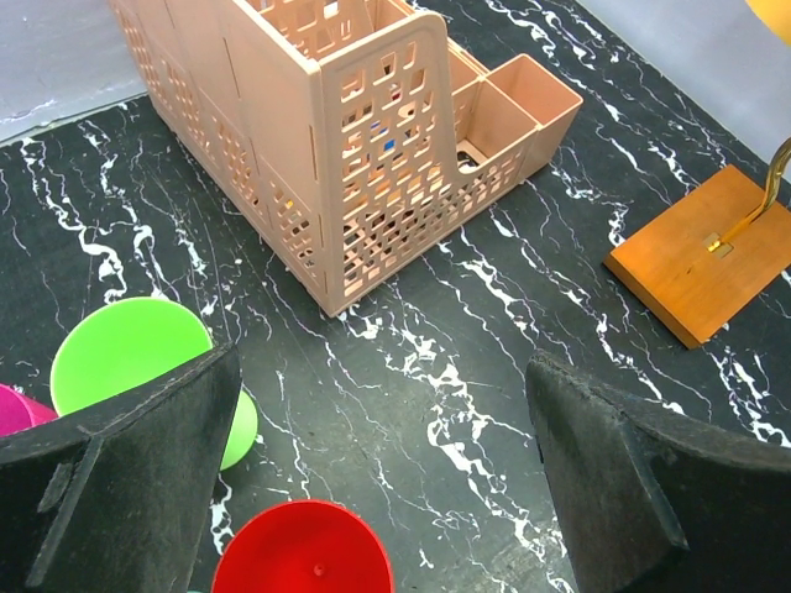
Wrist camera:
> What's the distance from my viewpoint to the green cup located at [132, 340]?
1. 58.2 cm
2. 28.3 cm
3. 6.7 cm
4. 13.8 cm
2
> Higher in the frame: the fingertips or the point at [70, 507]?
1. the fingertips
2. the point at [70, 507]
1
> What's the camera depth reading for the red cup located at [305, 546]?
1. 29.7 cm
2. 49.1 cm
1
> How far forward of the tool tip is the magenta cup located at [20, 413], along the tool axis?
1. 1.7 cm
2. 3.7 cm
2
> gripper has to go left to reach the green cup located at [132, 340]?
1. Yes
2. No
1
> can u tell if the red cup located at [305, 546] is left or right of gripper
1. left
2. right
1
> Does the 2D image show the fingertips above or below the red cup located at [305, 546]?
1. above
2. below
1
